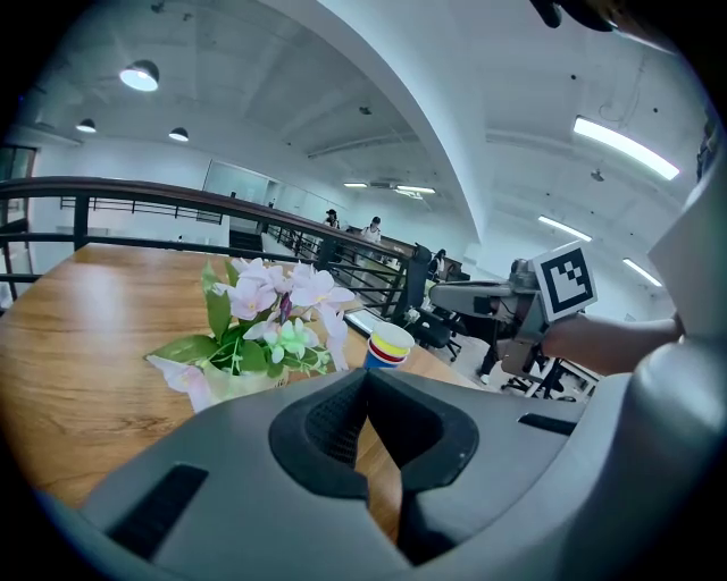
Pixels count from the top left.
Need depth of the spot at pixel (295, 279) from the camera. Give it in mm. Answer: 163 mm.
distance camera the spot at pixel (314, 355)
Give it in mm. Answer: 147 mm.
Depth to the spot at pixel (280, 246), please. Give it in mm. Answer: 4240 mm.
